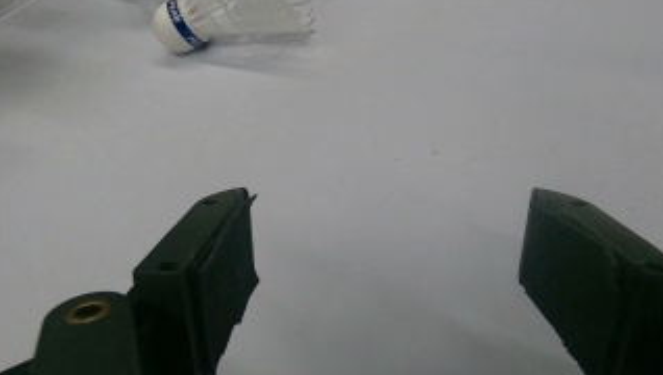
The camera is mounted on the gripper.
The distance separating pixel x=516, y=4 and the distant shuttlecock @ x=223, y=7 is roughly 140 mm.
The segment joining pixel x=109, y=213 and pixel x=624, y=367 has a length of 173 mm.
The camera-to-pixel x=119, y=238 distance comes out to 168 mm.
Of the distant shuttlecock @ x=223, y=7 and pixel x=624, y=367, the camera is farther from the distant shuttlecock @ x=223, y=7.
